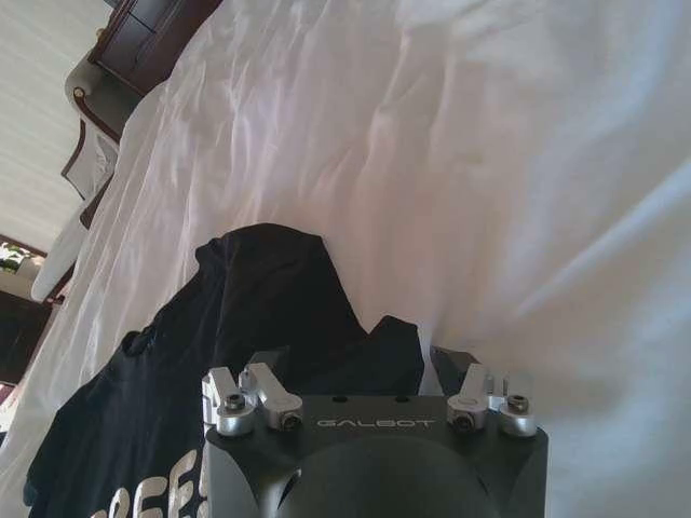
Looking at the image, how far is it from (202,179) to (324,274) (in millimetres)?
349

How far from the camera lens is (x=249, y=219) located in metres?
0.414

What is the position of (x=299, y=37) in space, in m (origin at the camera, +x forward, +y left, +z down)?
(0.531, 0.051, -0.288)

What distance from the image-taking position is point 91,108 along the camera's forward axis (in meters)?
2.454

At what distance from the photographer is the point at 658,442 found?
0.128m

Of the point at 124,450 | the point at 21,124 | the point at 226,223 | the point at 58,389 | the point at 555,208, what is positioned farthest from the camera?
the point at 21,124

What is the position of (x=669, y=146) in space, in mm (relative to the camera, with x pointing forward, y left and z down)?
(163, -129, -46)

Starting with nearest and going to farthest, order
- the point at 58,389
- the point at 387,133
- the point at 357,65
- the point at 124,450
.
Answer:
the point at 387,133
the point at 124,450
the point at 357,65
the point at 58,389

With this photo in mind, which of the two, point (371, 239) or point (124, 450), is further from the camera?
point (124, 450)

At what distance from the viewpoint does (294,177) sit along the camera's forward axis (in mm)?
388

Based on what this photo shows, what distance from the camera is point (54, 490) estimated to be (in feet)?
1.316

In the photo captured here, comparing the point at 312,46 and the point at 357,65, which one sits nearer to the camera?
the point at 357,65

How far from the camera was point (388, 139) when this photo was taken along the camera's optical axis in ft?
1.014

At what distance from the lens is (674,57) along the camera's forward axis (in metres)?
0.175

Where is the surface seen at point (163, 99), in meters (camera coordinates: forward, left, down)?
(1.159, 0.489, -0.454)

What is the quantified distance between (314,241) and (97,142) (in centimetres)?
293.1

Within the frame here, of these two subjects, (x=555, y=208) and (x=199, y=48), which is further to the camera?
(x=199, y=48)

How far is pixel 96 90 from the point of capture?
98.43 inches

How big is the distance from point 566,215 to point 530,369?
0.069 metres

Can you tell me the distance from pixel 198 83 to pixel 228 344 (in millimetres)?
767

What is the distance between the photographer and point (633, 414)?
5.31 inches

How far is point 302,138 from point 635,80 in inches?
10.92

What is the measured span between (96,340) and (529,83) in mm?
592
